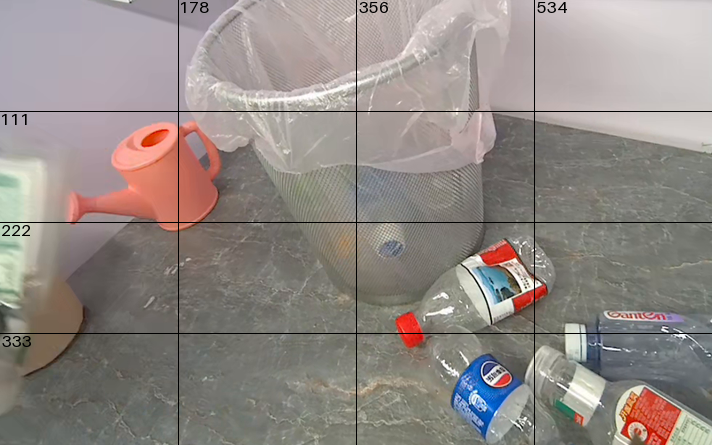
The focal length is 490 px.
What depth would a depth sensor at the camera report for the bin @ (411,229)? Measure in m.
0.472 m
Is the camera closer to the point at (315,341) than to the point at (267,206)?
yes
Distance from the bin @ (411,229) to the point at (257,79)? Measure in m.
0.229 m
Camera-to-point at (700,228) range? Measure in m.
0.503 m
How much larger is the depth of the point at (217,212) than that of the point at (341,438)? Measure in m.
0.286 m
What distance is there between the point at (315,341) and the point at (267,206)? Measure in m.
0.248 m
